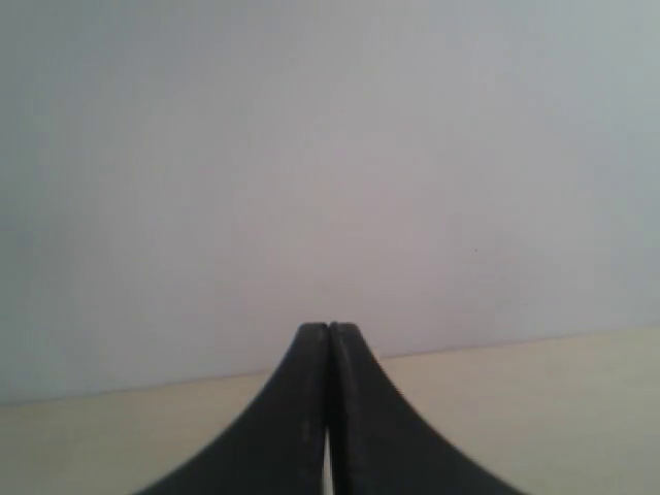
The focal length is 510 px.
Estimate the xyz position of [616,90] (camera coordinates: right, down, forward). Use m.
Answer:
(0.391, -0.182, 0.696)

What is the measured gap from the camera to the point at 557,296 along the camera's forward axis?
807 millimetres

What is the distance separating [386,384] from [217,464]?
35mm

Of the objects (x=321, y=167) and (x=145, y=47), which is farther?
(x=321, y=167)

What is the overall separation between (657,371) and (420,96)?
0.505m

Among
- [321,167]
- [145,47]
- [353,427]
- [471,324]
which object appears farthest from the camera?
[471,324]

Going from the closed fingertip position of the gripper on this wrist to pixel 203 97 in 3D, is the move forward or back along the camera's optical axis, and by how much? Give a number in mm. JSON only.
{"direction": "forward", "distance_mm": 488}

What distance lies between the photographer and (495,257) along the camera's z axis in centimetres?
76.4

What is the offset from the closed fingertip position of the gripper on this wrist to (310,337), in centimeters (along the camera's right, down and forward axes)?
(-0.5, -0.8, -1.3)

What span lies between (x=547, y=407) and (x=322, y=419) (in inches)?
25.50

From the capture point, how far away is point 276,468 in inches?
2.48

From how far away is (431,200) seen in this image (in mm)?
711

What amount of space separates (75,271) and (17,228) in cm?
8.4

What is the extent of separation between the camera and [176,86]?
0.599 m

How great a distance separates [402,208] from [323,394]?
62.7 centimetres

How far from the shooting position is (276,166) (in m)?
0.653

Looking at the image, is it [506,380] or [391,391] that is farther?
[506,380]

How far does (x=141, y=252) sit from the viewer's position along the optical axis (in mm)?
657

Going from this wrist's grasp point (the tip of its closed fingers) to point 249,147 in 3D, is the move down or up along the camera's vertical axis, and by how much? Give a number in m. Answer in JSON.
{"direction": "up", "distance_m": 0.128}

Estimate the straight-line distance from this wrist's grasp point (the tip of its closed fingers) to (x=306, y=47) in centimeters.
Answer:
54.5

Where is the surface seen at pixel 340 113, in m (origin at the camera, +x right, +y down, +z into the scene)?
(0.016, -0.140, 0.643)

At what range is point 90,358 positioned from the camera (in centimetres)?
68.5

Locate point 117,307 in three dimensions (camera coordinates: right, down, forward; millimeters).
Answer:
(-277, 110, 672)

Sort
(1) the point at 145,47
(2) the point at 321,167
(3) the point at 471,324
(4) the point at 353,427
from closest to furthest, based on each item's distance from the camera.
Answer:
(4) the point at 353,427 → (1) the point at 145,47 → (2) the point at 321,167 → (3) the point at 471,324

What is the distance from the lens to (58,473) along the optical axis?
1.808ft

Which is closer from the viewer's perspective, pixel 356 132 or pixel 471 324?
pixel 356 132

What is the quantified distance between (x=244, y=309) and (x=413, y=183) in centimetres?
29.3
